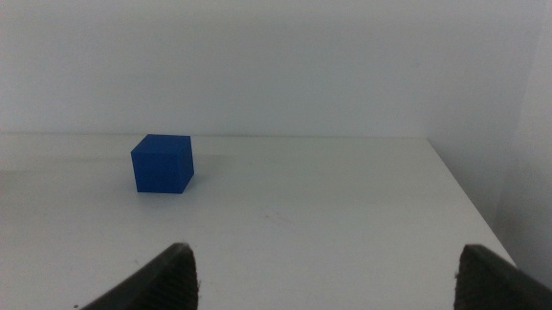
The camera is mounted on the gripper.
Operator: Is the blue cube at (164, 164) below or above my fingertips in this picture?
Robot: The blue cube at (164, 164) appears above the fingertips in the picture.
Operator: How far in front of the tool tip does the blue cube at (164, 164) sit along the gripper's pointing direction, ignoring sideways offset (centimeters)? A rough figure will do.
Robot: In the gripper's forward direction, the gap from the tips to the blue cube at (164, 164) measures 35 centimeters.
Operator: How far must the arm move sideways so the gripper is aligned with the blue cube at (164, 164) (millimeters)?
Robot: The lateral offset of the blue cube at (164, 164) from the gripper fingertips is 164 millimeters to the left.
